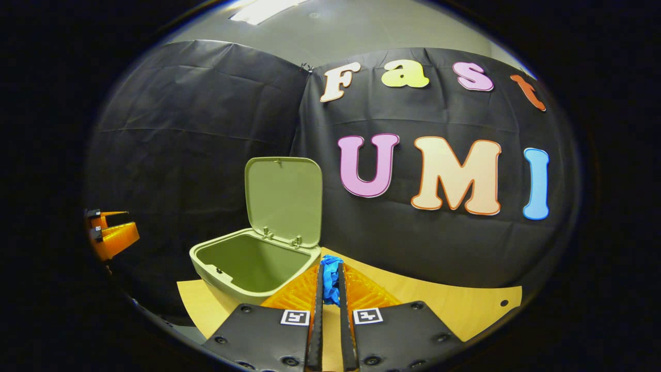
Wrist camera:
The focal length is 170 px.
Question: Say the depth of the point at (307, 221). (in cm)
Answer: 31

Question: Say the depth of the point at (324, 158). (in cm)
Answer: 86

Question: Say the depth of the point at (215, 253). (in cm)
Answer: 26

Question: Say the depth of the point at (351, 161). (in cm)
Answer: 74

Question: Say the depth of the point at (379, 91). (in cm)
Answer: 60

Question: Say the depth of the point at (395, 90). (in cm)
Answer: 55

